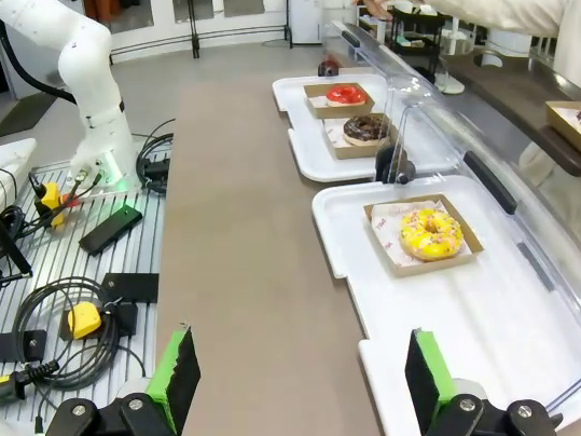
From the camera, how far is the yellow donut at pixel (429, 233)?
53.0 centimeters
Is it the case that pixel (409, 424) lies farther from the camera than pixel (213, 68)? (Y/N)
N
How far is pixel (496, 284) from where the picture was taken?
49.8 centimeters
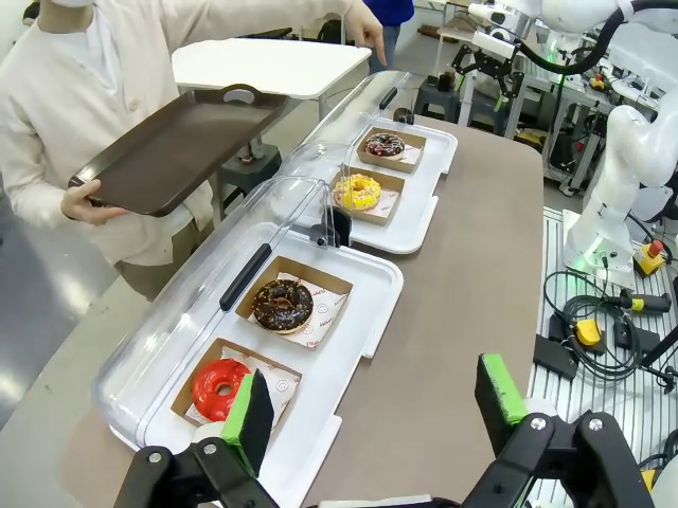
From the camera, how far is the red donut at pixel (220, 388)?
48.8 centimeters
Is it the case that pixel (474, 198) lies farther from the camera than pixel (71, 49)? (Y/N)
Y
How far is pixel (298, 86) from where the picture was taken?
122.9 centimeters
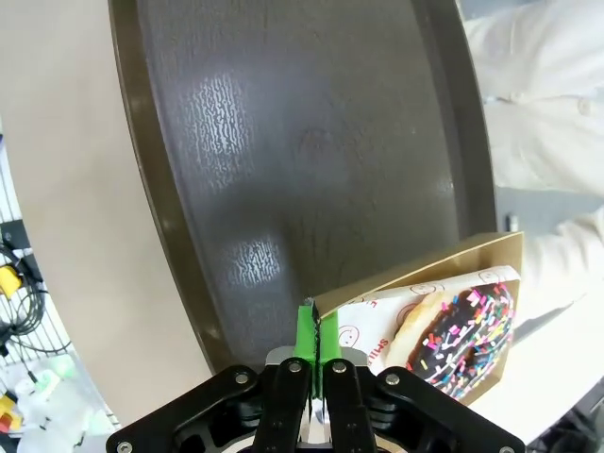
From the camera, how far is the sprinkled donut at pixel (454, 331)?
15.9 centimeters
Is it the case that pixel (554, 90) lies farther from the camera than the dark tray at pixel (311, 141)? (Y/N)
Y
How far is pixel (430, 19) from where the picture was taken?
28.5 centimeters
